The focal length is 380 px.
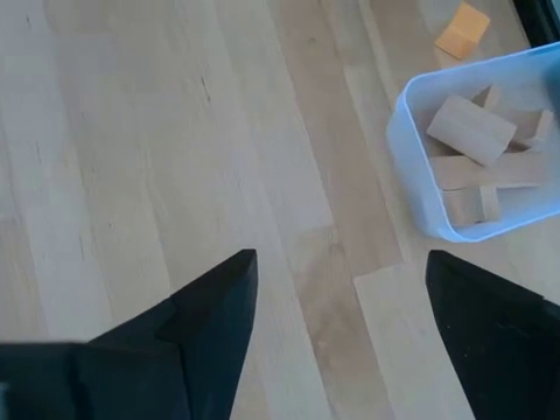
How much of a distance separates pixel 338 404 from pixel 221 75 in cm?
28.8

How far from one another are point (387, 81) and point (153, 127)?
0.689 feet

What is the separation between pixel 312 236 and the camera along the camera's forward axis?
31.3 cm

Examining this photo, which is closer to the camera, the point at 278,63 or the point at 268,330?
the point at 268,330

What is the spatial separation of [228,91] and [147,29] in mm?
88

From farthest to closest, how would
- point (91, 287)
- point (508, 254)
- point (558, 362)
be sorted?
point (508, 254) → point (91, 287) → point (558, 362)

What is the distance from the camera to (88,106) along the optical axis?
316 mm

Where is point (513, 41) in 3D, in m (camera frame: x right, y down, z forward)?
(0.229, -0.165, 0.356)

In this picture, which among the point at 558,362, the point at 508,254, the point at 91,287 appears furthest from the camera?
the point at 508,254

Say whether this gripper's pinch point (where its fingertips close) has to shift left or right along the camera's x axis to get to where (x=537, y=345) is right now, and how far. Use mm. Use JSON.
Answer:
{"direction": "right", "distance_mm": 28}

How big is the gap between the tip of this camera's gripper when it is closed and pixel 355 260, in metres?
0.211

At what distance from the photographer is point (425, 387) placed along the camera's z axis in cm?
30.0

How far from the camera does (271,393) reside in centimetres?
29.2

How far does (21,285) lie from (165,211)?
117 millimetres

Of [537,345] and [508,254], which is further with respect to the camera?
[508,254]

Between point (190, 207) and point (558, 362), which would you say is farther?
point (190, 207)

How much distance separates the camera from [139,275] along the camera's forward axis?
0.299 meters

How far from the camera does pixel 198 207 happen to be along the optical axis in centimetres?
31.0

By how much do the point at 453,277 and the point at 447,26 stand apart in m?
0.349

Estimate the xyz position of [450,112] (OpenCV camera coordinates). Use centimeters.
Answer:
(14.2, -8.1, 30.5)

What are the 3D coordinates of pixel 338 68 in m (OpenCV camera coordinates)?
(0.053, -0.128, 0.339)

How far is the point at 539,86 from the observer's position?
0.339 metres

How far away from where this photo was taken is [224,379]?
0.284ft

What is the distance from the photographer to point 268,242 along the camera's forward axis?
0.310 m

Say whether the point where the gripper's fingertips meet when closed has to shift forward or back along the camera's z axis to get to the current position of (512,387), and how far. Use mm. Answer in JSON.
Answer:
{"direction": "back", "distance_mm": 40}

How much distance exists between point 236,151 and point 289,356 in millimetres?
172

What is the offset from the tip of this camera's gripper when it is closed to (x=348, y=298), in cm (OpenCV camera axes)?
(4.0, 5.3, 19.9)
